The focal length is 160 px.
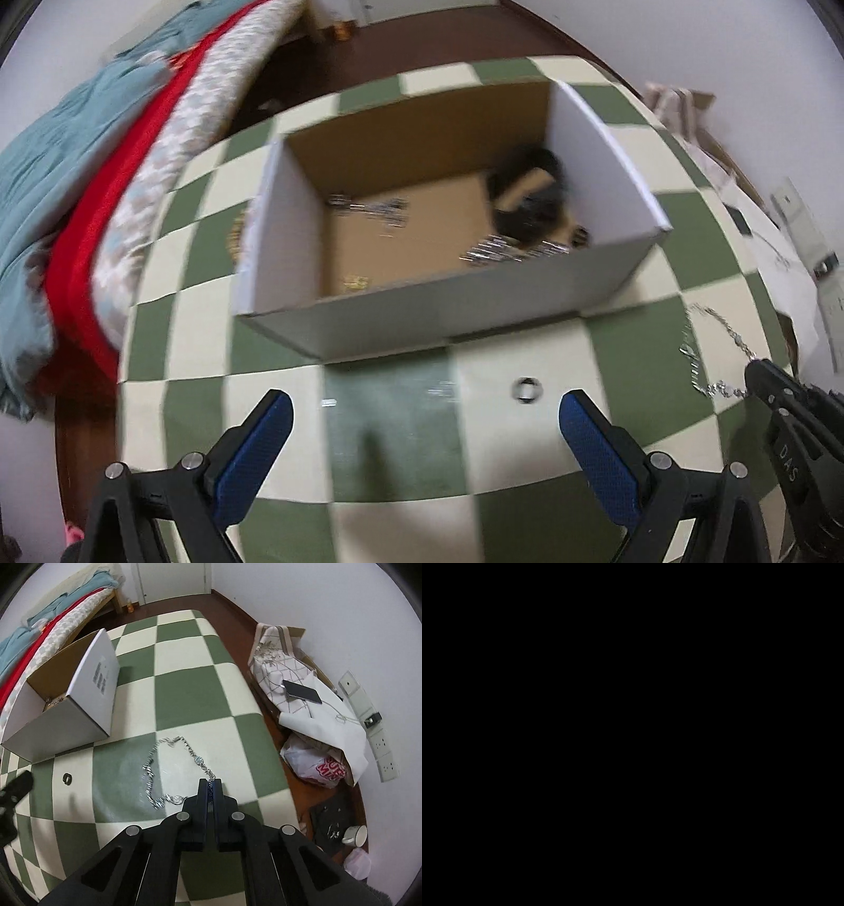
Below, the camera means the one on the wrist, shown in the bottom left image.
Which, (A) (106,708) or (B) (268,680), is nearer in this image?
(A) (106,708)

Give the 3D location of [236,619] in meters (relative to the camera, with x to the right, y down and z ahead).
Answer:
(0.228, -1.048, 1.085)

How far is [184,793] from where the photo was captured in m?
0.13

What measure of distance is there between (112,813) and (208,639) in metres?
0.26

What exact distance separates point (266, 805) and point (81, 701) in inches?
6.91

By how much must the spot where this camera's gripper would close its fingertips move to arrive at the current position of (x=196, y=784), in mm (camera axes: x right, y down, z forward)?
(-12, -3, 1)

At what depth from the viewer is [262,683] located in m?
0.54

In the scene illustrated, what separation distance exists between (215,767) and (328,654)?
72.6 cm

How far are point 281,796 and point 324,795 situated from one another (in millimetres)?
583

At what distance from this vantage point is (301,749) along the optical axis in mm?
498

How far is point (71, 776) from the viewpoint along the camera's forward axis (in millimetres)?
128

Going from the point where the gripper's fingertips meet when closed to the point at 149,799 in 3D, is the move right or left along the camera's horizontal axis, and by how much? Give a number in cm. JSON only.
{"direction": "left", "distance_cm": 5.2}

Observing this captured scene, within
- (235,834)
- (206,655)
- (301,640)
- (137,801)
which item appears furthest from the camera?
(301,640)

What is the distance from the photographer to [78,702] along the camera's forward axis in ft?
0.31

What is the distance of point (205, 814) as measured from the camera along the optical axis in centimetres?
8.4

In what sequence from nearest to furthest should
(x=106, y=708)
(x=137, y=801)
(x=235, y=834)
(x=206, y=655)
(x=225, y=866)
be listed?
(x=235, y=834) → (x=225, y=866) → (x=137, y=801) → (x=106, y=708) → (x=206, y=655)

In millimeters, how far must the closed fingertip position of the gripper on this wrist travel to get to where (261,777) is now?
43

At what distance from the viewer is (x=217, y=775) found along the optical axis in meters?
0.13

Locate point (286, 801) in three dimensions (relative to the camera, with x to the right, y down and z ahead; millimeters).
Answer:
(66, 52, 123)

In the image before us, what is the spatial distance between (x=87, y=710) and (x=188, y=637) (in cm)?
18.7

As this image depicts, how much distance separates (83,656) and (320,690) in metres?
0.68

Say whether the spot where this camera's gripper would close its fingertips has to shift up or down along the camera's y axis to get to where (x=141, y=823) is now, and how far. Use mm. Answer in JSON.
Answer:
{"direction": "down", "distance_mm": 31}

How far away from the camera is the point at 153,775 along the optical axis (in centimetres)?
13.2

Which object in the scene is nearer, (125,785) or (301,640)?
(125,785)

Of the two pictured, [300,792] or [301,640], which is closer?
[300,792]

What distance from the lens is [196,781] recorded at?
0.429 ft

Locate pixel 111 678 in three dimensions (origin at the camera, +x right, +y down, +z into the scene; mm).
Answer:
(-119, -78, 160)
